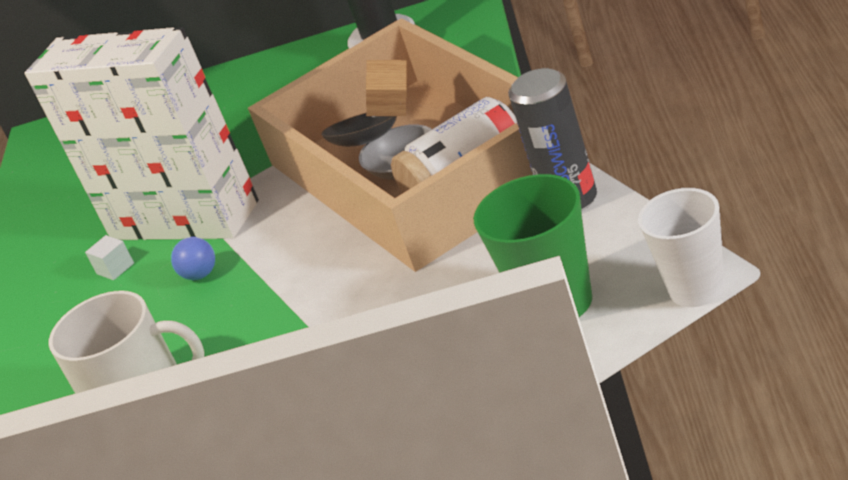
I'd like the distance from the camera to the mug near (x=105, y=331).
A. 15.03 metres B. 3.12 metres C. 1.42 metres D. 6.85 metres
C.
Which of the surface at (x=415, y=114) or the cup near (x=689, y=253) is the shorter distance from the camera?
A. the surface at (x=415, y=114) B. the cup near (x=689, y=253)
B.
In this image, is the ball near (x=193, y=258) over 3 metres away from the camera?
A. No B. Yes
A.
Seen from the camera, which is farther off, the surface at (x=537, y=62) or the block near (x=109, y=257)?
A. the surface at (x=537, y=62) B. the block near (x=109, y=257)
A.
